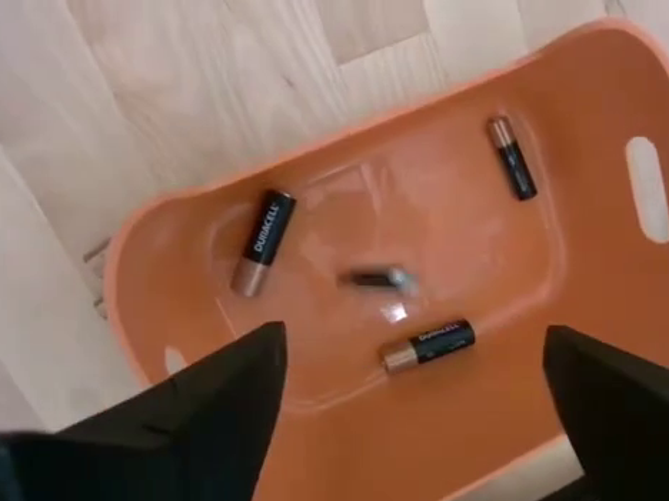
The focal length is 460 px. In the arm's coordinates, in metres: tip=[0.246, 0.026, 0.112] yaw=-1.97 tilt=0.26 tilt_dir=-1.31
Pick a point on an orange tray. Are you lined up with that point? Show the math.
Orange tray: at (588, 186)
Going straight down, the gripper lands at: (345, 250)
Error right in the image ≈ 0.120 m
Error up in the image ≈ 0.031 m
Image right, in the arm's axes = (cos(yaw), sin(yaw)) = (cos(-1.97), sin(-1.97)) = (-0.389, -0.921)
Image up, in the arm's axes = (-sin(yaw), cos(yaw)) = (0.921, -0.389)
Move = error right · image right + error up · image up = 0.120 · (-0.389, -0.921) + 0.031 · (0.921, -0.389) = (-0.018, -0.123) m
New position = tip + move = (0.246, 0.026) + (-0.018, -0.123) = (0.228, -0.097) m
Distance to move = √((-0.018)² + (-0.123)²) = 0.124 m
Lined up (within 0.02 m)? 0.124 ≥ 0.02, so no
